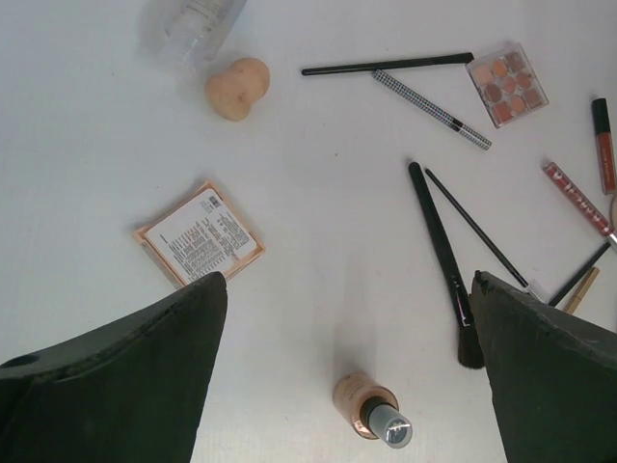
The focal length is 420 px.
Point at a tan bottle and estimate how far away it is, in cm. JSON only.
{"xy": [365, 402], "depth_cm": 28.5}
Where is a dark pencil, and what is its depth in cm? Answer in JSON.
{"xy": [462, 58], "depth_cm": 40.4}
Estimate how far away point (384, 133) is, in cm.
37.5
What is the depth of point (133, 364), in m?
0.086
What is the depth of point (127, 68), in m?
0.320
